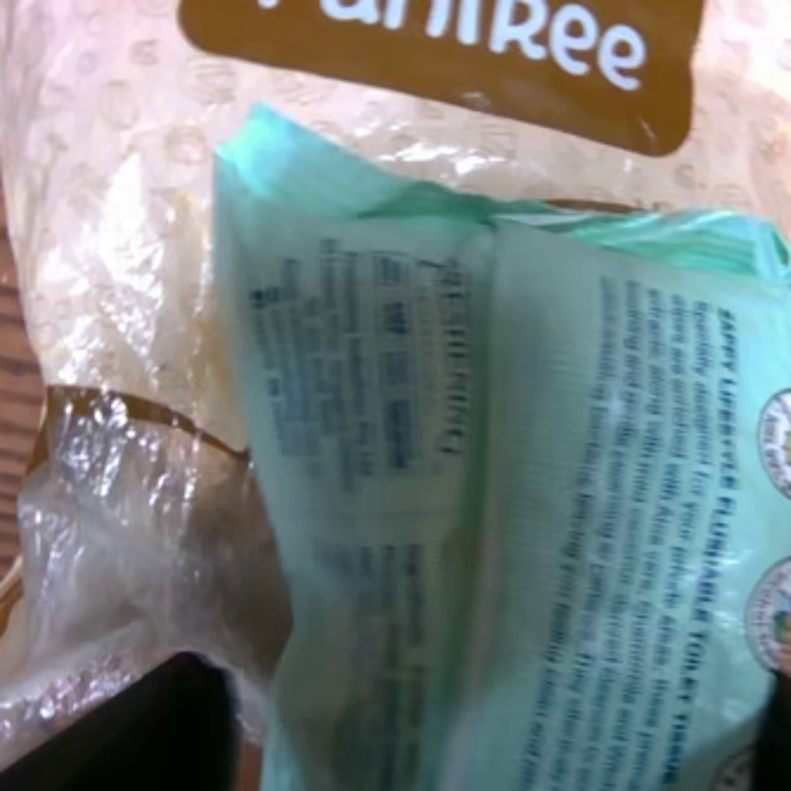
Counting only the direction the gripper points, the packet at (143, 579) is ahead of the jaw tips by 0.023 metres.
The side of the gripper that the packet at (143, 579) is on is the left.
